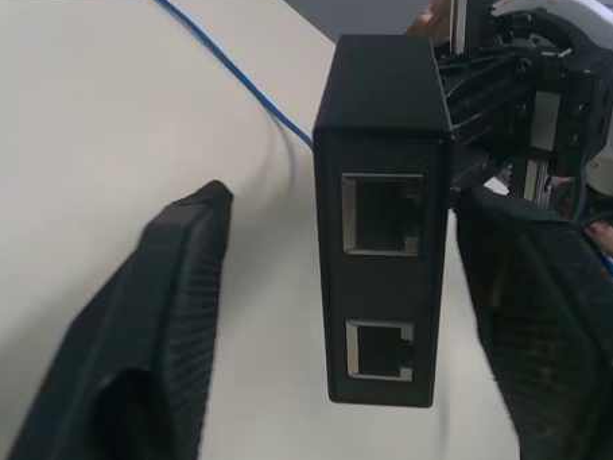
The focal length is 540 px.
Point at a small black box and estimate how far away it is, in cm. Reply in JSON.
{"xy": [384, 127], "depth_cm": 8.8}
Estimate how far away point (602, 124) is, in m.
0.17
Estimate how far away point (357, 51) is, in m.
0.12
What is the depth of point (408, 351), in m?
0.10
